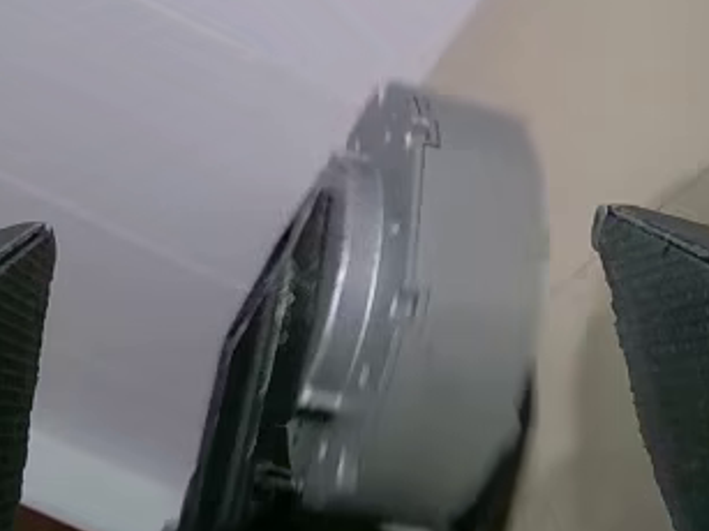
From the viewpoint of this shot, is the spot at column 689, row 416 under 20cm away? Yep.
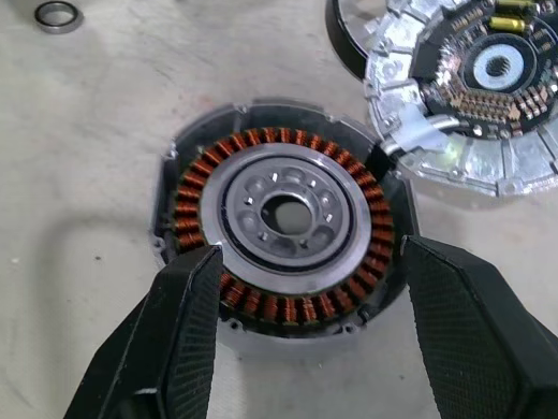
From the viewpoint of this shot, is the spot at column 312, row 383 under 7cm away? Nope.
